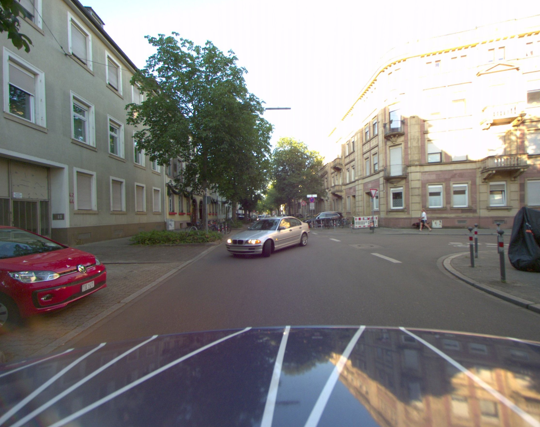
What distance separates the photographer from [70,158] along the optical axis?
11522 millimetres

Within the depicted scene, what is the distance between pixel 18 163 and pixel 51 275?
30.3 ft

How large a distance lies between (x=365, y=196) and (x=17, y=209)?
24113 millimetres

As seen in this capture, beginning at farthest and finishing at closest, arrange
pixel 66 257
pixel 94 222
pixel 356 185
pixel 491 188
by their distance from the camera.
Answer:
pixel 356 185 → pixel 491 188 → pixel 94 222 → pixel 66 257

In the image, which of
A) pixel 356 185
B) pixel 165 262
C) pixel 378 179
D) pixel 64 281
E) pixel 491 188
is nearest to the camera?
pixel 64 281

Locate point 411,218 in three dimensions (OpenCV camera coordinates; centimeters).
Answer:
(1153, 41, 1689)

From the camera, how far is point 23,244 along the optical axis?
4502 mm

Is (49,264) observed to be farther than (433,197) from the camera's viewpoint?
No

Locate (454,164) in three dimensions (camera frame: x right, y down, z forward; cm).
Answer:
(1425, -376, 1581)

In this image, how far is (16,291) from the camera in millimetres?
3441

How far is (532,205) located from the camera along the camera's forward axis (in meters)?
14.2

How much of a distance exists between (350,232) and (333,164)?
15.5 meters

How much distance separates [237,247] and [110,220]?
10532 mm

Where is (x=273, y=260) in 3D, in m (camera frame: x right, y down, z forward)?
(0.19, 1.66, 7.77)

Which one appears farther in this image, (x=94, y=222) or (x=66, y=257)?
(x=94, y=222)

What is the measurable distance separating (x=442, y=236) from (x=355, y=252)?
996cm

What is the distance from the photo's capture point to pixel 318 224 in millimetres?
23442

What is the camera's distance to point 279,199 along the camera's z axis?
54.0 m

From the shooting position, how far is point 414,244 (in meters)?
10.3

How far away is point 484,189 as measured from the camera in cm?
1499

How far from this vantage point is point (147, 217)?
18191 millimetres

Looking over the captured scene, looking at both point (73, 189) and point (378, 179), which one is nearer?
point (73, 189)

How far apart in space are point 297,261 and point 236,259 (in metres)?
2.41
